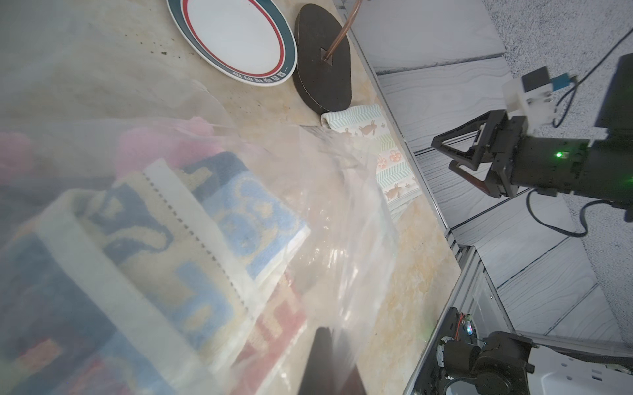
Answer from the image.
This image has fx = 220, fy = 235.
Question: Tell me the distance from the viewpoint to the surface at (x=293, y=74).
Answer: 14.3in, roughly.

Question: Which is closer to where the photo was taken from, the folded towel at pixel (x=386, y=153) or the surface at (x=241, y=36)?
Answer: It looks like the surface at (x=241, y=36) is nearer.

Question: What's the range from the camera to the surface at (x=353, y=123)?
Answer: That's 16.1in.

Question: In terms of distance from the camera, does the surface at (x=438, y=360) exceed the surface at (x=98, y=45)? Write 1 for yes and 0 for no.
Answer: 1

Question: What is the depth value of the surface at (x=116, y=13)?
Answer: 9.6in, roughly.

Question: Quick one: depth of the surface at (x=380, y=182)?
Answer: I'd say 16.7in.

Question: The folded towel at pixel (x=386, y=153) is how far from the surface at (x=380, y=182)?
Answer: Straight line: 2.7in.

